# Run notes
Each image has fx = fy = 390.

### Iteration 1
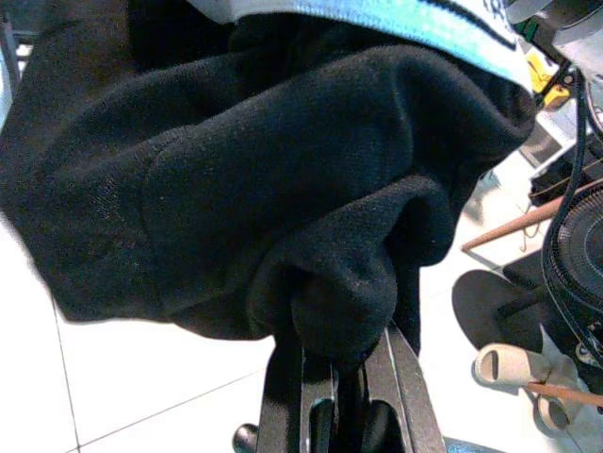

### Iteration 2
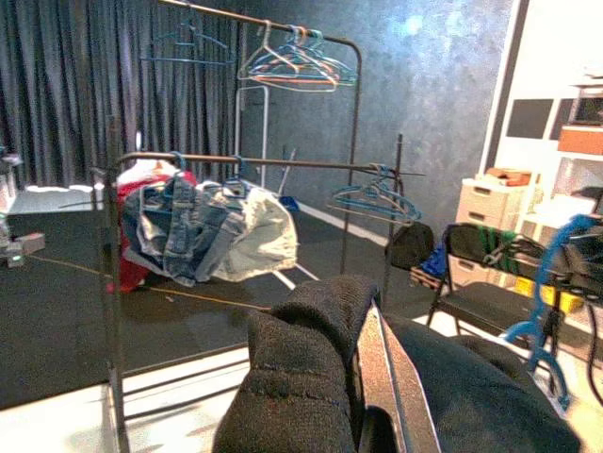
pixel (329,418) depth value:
65 mm.
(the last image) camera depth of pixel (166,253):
942 mm.
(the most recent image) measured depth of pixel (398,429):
66 mm.
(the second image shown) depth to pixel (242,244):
1110 mm.
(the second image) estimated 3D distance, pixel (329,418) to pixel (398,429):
13 mm.
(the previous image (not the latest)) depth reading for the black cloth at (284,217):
77 mm.
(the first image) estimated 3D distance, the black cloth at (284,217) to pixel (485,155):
44 mm.
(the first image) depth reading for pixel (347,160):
69 mm.
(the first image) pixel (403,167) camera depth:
73 mm.
